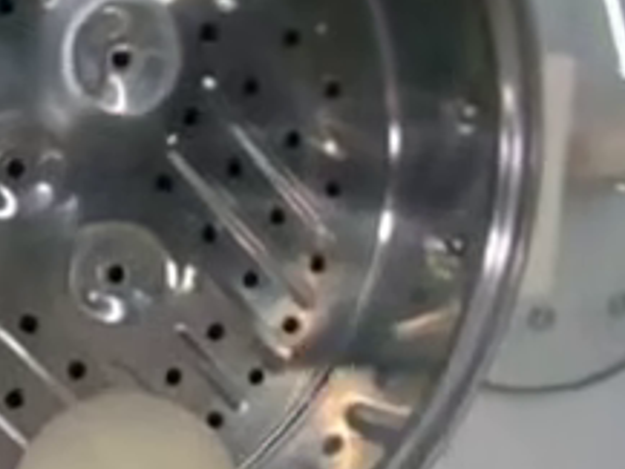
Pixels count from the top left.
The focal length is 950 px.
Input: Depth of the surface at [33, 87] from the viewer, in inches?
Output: 12.3
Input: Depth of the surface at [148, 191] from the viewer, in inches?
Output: 13.1
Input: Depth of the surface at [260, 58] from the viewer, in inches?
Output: 13.7
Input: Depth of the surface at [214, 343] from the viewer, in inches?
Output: 13.8
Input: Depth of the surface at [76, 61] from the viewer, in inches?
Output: 12.5
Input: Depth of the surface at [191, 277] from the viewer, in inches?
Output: 13.5
